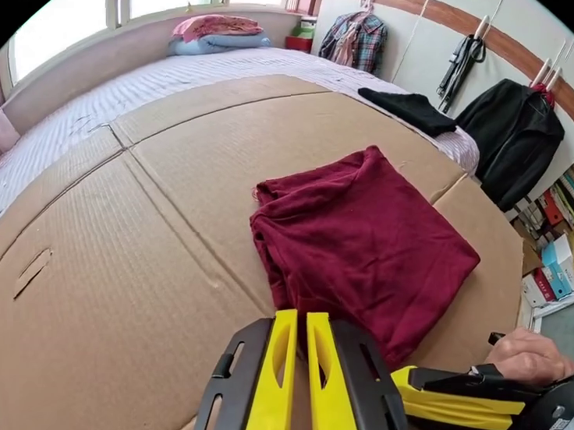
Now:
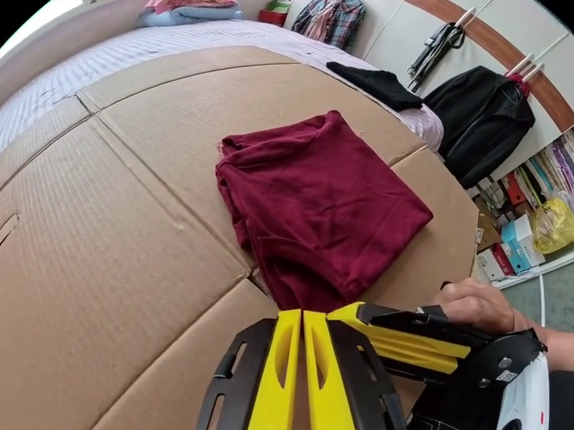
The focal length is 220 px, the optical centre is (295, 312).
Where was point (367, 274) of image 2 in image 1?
[413, 336]
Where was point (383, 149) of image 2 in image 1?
[424, 184]
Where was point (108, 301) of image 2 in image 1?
[141, 358]
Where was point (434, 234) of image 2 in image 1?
[480, 279]
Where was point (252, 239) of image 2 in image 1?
[292, 302]
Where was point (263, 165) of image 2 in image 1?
[300, 215]
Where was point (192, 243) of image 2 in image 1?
[226, 303]
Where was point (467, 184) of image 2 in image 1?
[505, 206]
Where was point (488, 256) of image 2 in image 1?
[529, 282]
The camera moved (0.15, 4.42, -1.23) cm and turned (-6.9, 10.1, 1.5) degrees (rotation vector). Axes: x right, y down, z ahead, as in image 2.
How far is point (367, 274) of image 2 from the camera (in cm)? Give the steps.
Match in image 1: (413, 336)
Lens distortion: too large to triangulate
Estimated depth ≈ 26.2 cm
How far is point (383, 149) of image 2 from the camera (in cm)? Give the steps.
Match in image 1: (424, 184)
Lens distortion: too large to triangulate
Estimated depth ≈ 41.2 cm
